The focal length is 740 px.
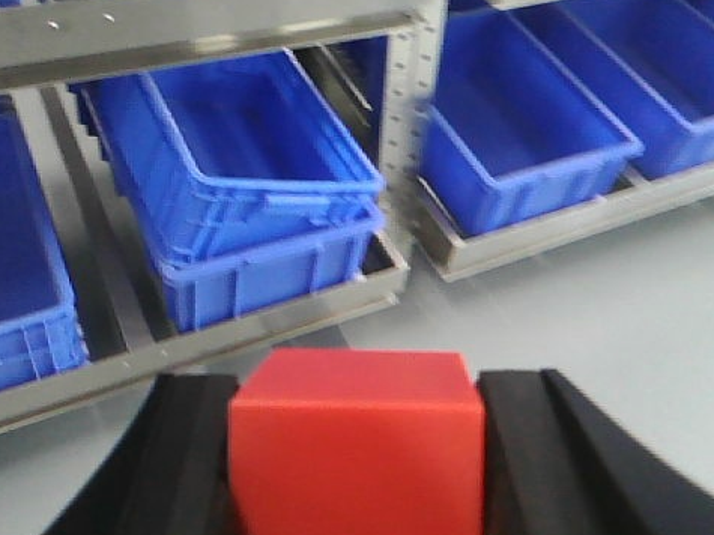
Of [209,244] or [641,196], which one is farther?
[641,196]

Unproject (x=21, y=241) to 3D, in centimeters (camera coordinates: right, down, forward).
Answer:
(-55.0, -4.4, 122.1)

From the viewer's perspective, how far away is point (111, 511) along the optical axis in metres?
0.090

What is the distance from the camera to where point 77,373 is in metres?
1.075

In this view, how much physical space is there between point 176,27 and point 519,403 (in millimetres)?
806

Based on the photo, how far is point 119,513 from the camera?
0.294 ft

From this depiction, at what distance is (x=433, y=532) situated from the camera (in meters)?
0.111

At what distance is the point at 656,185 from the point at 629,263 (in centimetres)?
22.9

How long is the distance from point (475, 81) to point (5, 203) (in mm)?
1005

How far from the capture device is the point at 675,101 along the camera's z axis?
1722 mm

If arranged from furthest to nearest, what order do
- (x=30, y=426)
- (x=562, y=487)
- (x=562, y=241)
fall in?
(x=562, y=241), (x=30, y=426), (x=562, y=487)

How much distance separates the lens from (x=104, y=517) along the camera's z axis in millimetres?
88

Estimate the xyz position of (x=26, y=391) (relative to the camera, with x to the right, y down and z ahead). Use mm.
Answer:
(-463, 173, 1057)

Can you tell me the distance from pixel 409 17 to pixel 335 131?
0.252m

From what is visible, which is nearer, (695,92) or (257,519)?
(257,519)

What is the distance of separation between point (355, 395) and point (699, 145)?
1.553 m

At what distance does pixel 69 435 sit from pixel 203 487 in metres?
1.278

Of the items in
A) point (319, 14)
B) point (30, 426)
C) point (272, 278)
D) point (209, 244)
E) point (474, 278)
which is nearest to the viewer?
point (319, 14)

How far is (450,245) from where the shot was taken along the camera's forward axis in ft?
4.389

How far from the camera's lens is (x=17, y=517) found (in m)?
1.148

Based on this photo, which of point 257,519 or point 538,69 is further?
point 538,69

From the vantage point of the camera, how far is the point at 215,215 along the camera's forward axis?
0.990m

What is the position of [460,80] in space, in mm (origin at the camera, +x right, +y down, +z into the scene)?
(235, -425, 1655)
